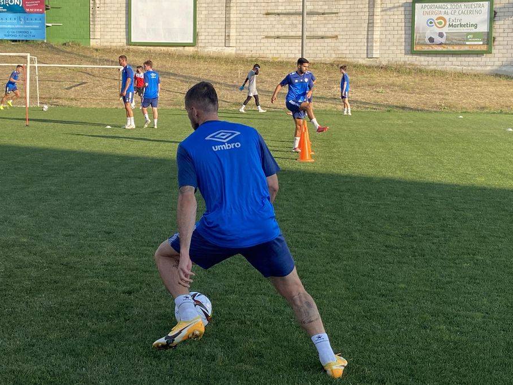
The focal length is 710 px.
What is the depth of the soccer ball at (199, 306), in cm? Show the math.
Edge pixels: (175, 310), (212, 310)
Actual span: about 26.2 cm
Span in pixels = 212 - 175 = 37 px
Depth = focal length * actual span / span in pixels = 710 * 26.2 / 37 = 502.8 cm
